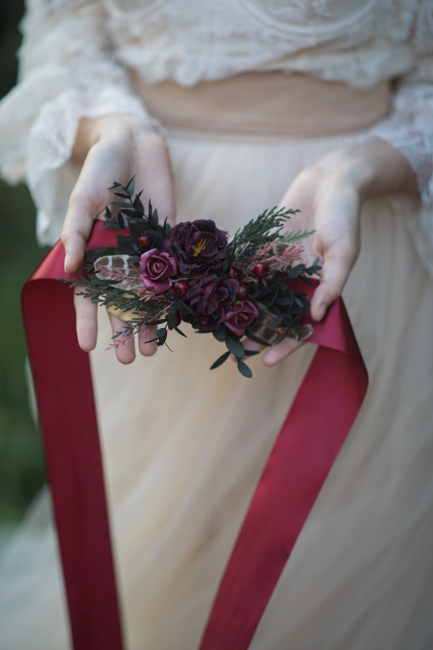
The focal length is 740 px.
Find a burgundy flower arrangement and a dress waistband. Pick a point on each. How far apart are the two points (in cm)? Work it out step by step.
Burgundy flower arrangement: pixel (200, 277), depth ≈ 49.5 cm
Dress waistband: pixel (267, 105), depth ≈ 65.1 cm
Gap in the image plane ≈ 17.1 cm
Depth gap = 65.1 - 49.5 = 15.6 cm
Straight-line distance = sqrt(gap in the image plane^2 + depth gap^2) = sqrt(17.1^2 + 15.6^2) = 23.1 cm
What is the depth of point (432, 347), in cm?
64.2
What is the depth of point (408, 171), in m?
0.632
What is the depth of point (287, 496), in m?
0.565
